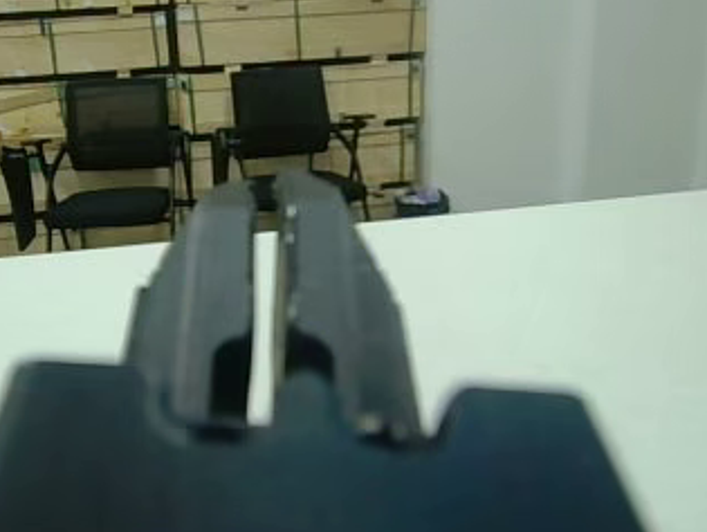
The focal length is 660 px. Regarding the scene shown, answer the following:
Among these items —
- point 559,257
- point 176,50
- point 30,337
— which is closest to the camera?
point 30,337

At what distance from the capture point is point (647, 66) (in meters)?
3.13

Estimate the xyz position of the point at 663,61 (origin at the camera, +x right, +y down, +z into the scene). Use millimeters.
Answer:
(1363, -911, 3140)

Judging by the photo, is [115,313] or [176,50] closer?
[115,313]

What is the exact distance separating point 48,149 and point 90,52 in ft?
1.62

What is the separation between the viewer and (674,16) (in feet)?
10.10

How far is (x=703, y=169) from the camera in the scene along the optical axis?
3.34 m

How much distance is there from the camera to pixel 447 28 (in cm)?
295.6

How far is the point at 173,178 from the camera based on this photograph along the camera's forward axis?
115.40 inches

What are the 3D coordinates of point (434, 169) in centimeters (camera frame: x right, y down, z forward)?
(36.8, -44.8, 313.8)

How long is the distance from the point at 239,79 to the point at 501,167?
4.221ft

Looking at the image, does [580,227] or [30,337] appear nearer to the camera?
[30,337]

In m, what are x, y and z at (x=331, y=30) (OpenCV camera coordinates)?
(-0.104, -1.085, 3.037)

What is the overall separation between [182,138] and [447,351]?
266.1 cm

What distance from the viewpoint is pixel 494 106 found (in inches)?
122.21

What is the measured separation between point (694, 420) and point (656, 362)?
0.225ft

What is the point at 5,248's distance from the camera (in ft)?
9.19

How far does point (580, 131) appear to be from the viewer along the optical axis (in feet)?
10.51

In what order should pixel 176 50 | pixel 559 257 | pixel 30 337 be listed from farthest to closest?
1. pixel 176 50
2. pixel 559 257
3. pixel 30 337

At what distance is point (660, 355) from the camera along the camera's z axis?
43.9 centimetres

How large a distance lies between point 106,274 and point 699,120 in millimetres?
3275

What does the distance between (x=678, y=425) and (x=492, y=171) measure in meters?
2.92
